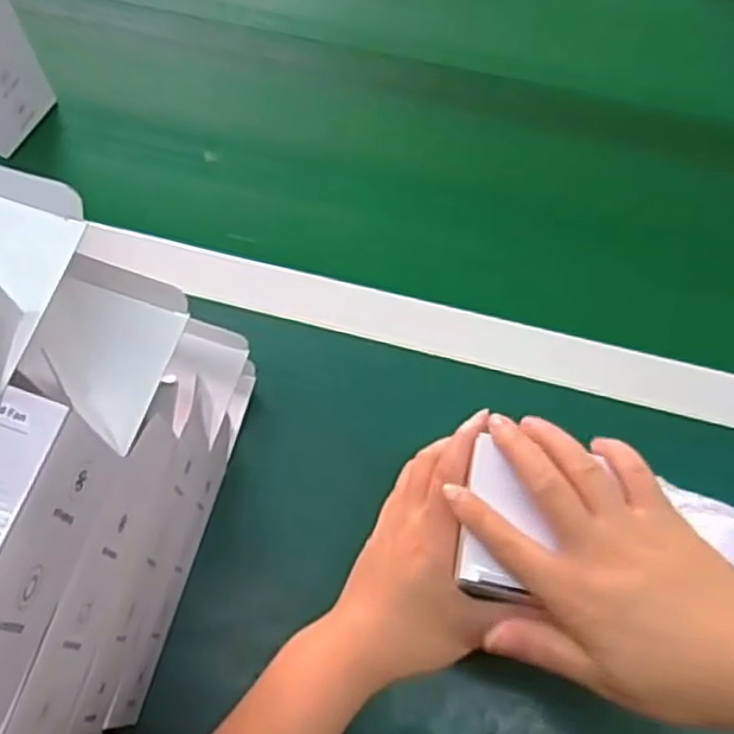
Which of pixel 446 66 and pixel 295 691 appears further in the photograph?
pixel 446 66

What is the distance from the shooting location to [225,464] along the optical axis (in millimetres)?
526

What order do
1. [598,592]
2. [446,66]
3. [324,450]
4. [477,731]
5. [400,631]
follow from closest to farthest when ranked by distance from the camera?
[598,592] → [400,631] → [477,731] → [324,450] → [446,66]

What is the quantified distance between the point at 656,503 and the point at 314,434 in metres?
0.292

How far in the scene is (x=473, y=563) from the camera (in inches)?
14.30

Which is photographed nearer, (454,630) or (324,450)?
(454,630)

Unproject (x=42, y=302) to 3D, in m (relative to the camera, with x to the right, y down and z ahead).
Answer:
(-0.115, -0.023, 0.265)

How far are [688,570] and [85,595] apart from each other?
0.250 meters

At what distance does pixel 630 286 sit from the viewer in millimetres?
753

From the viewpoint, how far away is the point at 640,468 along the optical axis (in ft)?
1.200

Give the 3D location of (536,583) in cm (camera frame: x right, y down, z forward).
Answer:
(7.2, 9.3, 34.4)

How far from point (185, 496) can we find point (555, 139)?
515 millimetres

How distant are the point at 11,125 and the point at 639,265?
0.576m

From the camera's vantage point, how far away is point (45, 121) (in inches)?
25.10

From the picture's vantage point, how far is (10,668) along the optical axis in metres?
0.272

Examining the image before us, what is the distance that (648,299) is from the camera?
29.48 inches

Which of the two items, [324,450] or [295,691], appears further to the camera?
[324,450]

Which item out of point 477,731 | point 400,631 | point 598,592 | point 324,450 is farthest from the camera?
point 324,450

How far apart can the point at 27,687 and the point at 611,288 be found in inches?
24.40

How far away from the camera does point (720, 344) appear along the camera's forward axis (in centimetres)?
71.8

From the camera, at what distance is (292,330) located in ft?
1.881

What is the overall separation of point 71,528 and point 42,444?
0.051 metres

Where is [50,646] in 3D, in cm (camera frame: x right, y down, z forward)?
(-12.5, 11.0, 30.4)
